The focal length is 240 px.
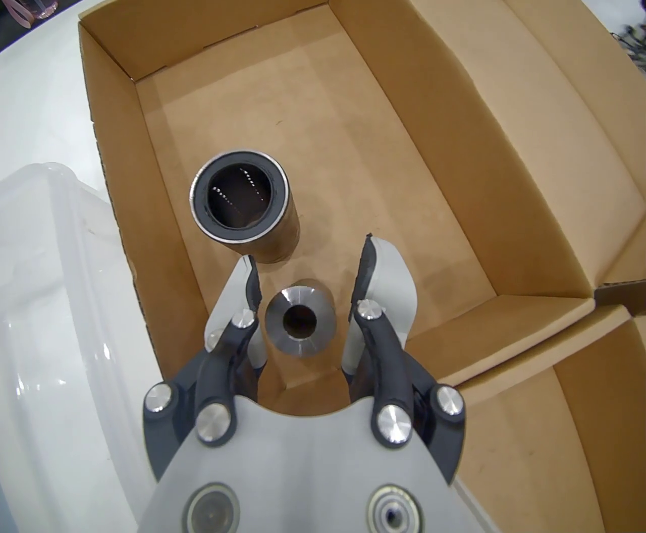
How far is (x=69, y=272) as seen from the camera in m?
0.090

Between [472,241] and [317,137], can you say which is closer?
[472,241]

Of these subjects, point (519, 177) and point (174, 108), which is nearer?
point (519, 177)

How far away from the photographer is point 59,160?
211 millimetres

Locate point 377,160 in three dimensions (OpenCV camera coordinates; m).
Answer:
(0.048, -0.075, 0.190)

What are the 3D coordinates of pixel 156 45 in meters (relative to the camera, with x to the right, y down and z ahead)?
(-0.138, -0.181, 0.193)

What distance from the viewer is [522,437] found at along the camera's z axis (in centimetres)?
15.5

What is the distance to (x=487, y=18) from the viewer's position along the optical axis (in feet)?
0.577

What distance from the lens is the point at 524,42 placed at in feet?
0.661

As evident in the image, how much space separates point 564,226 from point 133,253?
0.223 m

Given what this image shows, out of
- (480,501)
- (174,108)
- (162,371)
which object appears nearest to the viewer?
(162,371)

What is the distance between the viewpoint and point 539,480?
0.150 metres

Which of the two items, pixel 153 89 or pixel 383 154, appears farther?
pixel 153 89

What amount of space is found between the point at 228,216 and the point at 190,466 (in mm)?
109

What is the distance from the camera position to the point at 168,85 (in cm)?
21.1

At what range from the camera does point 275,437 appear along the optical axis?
0.055 m

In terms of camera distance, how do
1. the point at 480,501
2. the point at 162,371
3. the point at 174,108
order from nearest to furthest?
the point at 162,371
the point at 480,501
the point at 174,108

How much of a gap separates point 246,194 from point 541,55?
1.030ft

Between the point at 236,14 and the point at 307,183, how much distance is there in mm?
167

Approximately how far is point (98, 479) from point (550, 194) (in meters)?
0.361

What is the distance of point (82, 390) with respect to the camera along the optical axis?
6.97 inches

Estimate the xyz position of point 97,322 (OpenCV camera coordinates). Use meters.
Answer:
(-0.083, 0.025, 0.087)

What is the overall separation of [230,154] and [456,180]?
0.487 ft
